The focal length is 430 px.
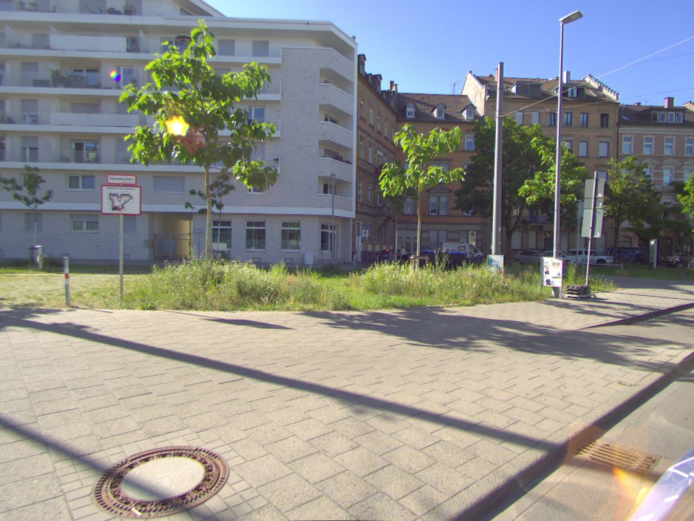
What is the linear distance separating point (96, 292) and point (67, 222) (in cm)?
2831

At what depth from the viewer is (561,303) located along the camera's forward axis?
1186cm

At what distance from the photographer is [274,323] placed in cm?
738

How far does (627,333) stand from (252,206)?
29.0 meters

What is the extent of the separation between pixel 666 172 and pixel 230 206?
50779 millimetres

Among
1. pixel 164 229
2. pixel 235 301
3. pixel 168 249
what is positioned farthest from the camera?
pixel 164 229

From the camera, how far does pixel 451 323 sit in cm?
807

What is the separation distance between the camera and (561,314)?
9938 mm

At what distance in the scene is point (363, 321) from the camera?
7898 mm

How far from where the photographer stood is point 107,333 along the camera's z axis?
611 centimetres

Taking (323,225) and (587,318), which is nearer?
(587,318)

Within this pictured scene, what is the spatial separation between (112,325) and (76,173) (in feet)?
107

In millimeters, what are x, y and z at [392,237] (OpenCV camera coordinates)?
(5097, -2539, 48937)

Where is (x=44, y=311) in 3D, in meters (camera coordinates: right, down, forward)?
(-5.48, 0.88, 7.70)

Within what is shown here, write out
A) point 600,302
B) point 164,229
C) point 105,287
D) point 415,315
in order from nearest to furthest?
point 415,315
point 105,287
point 600,302
point 164,229

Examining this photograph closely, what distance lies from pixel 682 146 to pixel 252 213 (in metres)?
51.3

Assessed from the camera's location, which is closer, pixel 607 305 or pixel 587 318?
pixel 587 318

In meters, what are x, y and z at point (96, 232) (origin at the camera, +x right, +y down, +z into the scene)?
(-19.91, -2.11, 33.68)

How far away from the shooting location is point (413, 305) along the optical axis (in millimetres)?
10103

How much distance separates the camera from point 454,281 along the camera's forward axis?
12433mm

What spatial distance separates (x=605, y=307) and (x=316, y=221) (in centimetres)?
2520

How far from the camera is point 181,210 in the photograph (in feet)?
110
